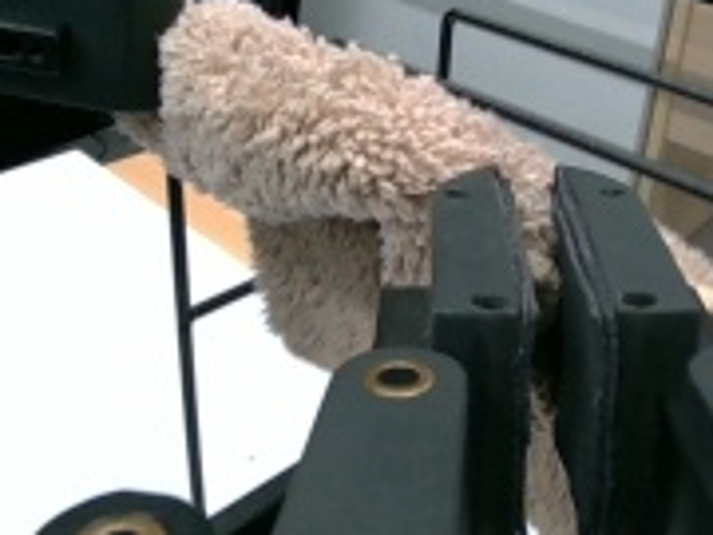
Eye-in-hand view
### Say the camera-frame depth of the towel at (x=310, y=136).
12.9 cm

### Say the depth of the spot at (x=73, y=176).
71.1 cm

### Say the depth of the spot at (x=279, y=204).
14.5 cm

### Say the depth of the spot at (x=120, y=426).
48.7 cm

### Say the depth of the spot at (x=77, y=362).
52.8 cm

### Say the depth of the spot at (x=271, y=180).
13.9 cm

